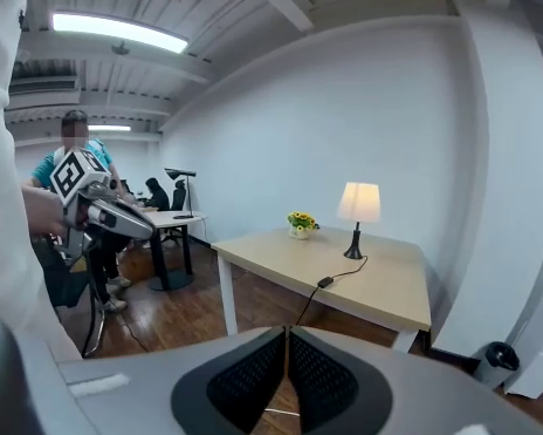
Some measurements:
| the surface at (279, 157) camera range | 5ft. |
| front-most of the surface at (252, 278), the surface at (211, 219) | The surface at (252, 278). |
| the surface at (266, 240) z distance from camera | 3ft. |
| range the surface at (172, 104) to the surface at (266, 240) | 12ft. |
